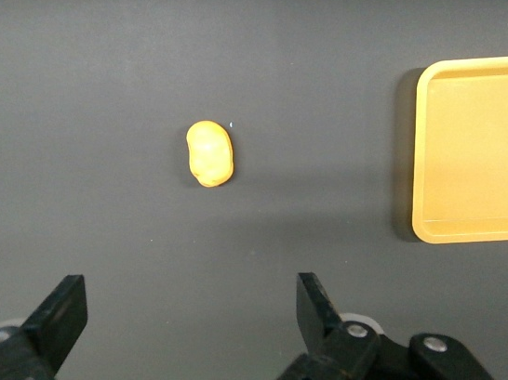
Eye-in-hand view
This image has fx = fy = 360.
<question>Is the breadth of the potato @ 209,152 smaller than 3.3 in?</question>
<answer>Yes.</answer>
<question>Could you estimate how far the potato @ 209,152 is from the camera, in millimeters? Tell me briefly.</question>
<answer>From the lens, the potato @ 209,152 is about 494 mm away.</answer>
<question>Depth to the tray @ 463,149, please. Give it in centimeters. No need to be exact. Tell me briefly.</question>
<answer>Measured from the camera, the tray @ 463,149 is 53 cm away.</answer>
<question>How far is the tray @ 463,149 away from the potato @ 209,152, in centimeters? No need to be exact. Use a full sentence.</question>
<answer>In the real scene, the tray @ 463,149 and the potato @ 209,152 are separated by 38 cm, point to point.</answer>
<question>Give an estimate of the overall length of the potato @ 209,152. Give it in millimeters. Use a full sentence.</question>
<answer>From one end to the other, the potato @ 209,152 is roughly 96 mm.</answer>
